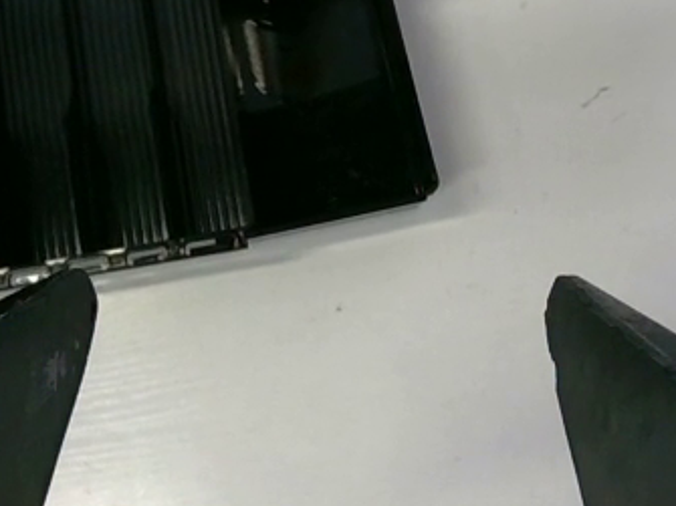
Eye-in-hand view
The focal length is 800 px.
> the depth at the point at (x=531, y=65)? Round it.
17 in, roughly.
> The point at (x=140, y=9) is how far from the camera? Round it.
Looks like 17 in.
> So how far away from us is the point at (x=364, y=150) in this picture? Round it.
Estimated at 17 in.
> So how far away from us is the point at (x=194, y=63) in this picture? Round it.
Roughly 17 in.
> depth of the point at (x=132, y=148)
Round it.
The depth is 16 in.
